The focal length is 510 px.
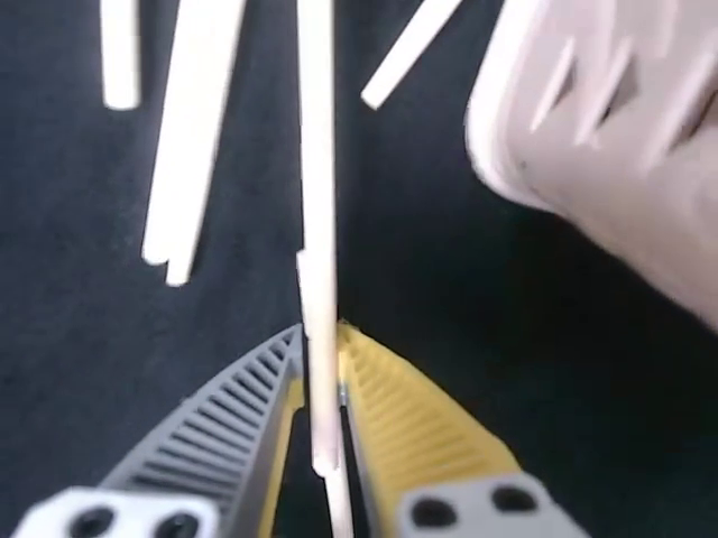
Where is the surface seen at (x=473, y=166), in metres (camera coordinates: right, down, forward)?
(0.029, -0.026, 0.127)

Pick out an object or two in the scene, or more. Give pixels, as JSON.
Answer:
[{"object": "single chopstick", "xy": [318, 223]}]

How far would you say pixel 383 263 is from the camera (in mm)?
137

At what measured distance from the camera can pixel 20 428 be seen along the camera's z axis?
5.93 inches

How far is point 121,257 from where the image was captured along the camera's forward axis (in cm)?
13.2

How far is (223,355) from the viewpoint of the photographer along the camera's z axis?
144mm

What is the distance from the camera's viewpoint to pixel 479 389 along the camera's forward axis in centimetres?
15.3

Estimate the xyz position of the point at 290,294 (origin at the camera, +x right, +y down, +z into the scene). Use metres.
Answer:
(-0.019, 0.007, 0.137)

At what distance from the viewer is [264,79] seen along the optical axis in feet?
0.39

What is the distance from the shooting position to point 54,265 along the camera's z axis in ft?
0.43

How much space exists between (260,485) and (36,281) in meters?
0.09

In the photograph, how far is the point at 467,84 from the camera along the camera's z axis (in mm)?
119

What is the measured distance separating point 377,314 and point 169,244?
0.06m

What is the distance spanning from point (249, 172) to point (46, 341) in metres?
0.08

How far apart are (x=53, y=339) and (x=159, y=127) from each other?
0.07 meters
